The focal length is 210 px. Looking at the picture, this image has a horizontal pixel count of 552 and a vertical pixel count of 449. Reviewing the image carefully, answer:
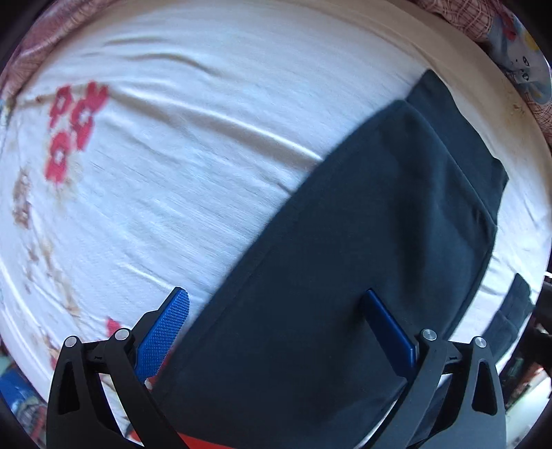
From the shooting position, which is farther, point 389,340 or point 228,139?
point 228,139

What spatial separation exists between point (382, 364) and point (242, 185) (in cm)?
14.6

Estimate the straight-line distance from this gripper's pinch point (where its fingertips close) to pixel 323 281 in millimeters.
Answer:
32

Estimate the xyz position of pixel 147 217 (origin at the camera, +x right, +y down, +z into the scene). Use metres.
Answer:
(-0.069, -0.007, 0.099)

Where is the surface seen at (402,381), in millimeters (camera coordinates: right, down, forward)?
(99, 118, 114)

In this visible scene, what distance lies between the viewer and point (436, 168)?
0.110 metres

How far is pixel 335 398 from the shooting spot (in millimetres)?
112

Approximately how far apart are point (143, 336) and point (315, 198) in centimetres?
10.1

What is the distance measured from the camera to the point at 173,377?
10.8 cm

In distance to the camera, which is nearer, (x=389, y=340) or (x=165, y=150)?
(x=389, y=340)

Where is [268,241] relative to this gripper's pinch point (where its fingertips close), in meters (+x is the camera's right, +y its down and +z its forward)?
(-0.005, -0.031, -0.023)

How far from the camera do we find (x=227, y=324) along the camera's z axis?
107 millimetres

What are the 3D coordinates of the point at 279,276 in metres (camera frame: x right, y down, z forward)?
(0.001, 0.023, 0.108)

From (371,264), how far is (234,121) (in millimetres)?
107

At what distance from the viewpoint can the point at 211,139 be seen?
0.098 m

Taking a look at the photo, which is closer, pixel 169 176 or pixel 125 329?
pixel 125 329

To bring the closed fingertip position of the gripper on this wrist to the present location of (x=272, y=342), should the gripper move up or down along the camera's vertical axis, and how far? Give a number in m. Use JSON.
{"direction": "down", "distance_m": 0.026}

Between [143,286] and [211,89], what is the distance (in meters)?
0.116

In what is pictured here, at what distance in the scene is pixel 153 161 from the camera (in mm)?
97

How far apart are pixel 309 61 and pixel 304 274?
0.124 metres

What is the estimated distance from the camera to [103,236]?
96 mm

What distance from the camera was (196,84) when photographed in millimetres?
93

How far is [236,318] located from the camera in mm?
107

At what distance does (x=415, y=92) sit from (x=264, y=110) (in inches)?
4.38

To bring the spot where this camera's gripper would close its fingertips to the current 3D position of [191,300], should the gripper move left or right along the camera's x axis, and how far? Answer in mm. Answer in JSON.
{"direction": "left", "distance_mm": 47}
